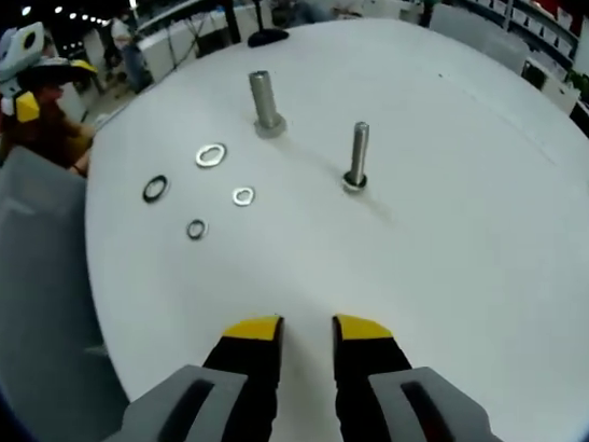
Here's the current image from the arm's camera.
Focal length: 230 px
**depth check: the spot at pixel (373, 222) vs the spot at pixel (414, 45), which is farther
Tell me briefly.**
the spot at pixel (414, 45)

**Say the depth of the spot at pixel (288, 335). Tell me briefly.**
Around 12.5 cm.

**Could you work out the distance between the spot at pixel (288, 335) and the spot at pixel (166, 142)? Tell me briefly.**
approx 25.9 cm

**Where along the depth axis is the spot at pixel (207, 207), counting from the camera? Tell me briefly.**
18.2 cm.

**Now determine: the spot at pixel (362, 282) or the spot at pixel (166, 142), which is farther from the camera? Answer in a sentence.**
The spot at pixel (166, 142) is further.

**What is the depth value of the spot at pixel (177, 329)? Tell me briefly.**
13.1 cm, roughly.

